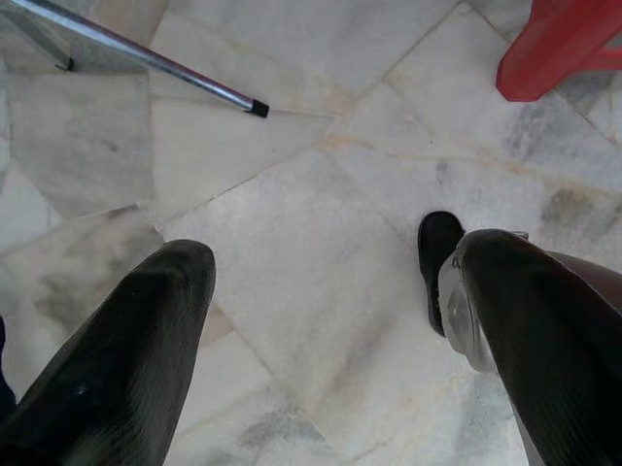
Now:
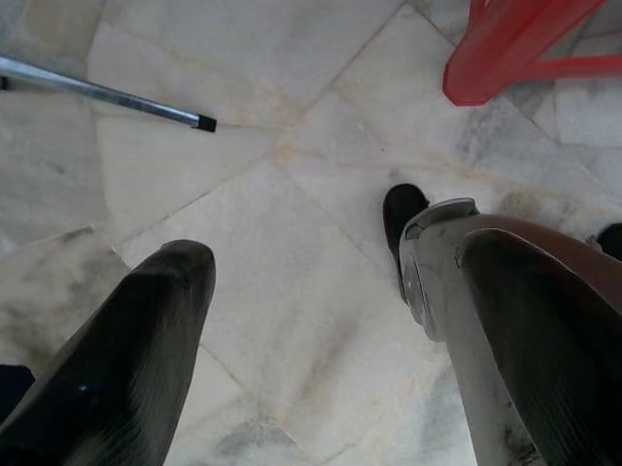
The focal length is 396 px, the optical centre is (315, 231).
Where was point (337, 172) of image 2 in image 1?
[385, 162]
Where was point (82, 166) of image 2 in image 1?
[134, 145]
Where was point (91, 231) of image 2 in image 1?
[137, 209]
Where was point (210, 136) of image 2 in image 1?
[262, 121]
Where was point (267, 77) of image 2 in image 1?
[321, 67]
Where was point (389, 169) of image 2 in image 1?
[437, 161]
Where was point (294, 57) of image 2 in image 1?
[349, 49]
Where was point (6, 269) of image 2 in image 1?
[51, 242]
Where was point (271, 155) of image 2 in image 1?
[320, 142]
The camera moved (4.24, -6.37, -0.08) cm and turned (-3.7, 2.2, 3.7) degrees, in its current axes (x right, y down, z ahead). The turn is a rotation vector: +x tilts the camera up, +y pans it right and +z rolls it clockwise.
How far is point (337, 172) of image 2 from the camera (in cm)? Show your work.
In image 1: (385, 162)
Lens distortion: small
Without the rotation = (385, 162) rotated by (3.7, -2.2, -3.7) degrees = (365, 132)
Shift in y = 132 - 172 = -40 px
Pixels from centre = 132 - 231 = -99 px
Depth = (focal length × move down - pixels from centre × move ahead) / shift = (396 × (-6.37) - (-99) × (-0.08)) / (-40) = (-2522.52 - 7.92) / (-40) = -2530.44 / (-40) = 63.3 cm
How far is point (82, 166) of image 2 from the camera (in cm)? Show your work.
In image 1: (134, 145)
Lens distortion: small
Without the rotation = (134, 145) rotated by (3.7, -2.2, -3.7) degrees = (106, 129)
Shift in y = 129 - 166 = -37 px
Pixels from centre = 129 - 231 = -102 px
Depth = (focal length × move down - pixels from centre × move ahead) / shift = (396 × (-6.37) - (-102) × (-0.08)) / (-37) = (-2522.52 - 8.16) / (-37) = -2530.68 / (-37) = 68.4 cm
